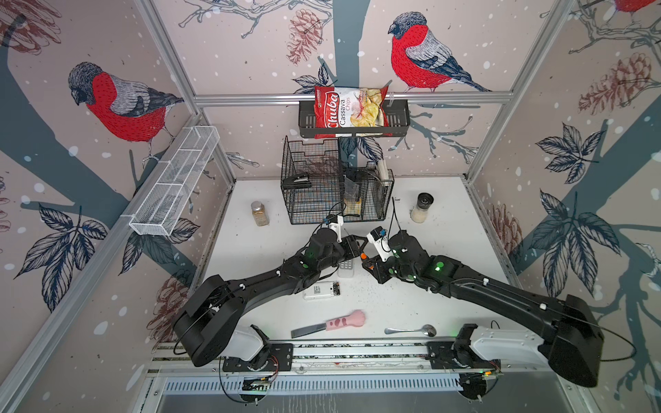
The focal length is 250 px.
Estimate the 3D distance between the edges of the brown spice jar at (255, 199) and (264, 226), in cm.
12.6
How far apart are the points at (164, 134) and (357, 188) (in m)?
0.690
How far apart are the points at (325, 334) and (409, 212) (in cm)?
59.2
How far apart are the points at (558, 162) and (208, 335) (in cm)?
100.7
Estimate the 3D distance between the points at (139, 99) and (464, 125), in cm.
116.6
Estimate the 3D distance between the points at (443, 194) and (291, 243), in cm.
73.5
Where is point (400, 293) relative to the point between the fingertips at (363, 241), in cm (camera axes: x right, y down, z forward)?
13.5, 19.0, 5.9
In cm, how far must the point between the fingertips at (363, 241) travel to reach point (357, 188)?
25.0
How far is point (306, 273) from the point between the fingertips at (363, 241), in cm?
25.7
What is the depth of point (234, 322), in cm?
43.8
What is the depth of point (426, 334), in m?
0.793
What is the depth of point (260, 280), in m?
0.523
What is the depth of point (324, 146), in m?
1.065
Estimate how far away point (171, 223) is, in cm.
69.3
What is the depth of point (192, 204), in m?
0.968
